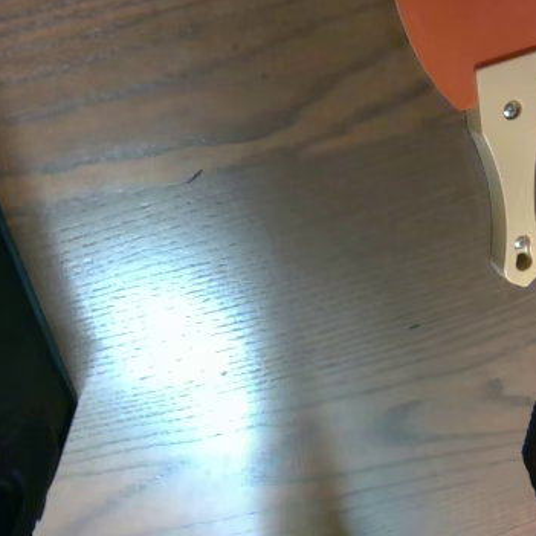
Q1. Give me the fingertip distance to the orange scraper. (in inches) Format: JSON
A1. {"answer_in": 8.6}

